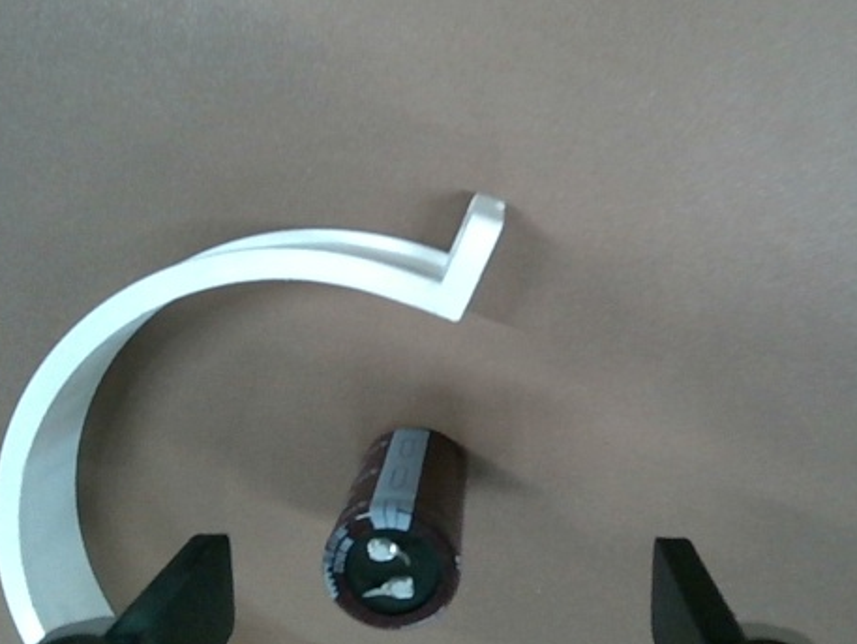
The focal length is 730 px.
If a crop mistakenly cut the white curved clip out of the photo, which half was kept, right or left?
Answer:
Right
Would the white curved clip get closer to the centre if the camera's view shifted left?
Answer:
Yes
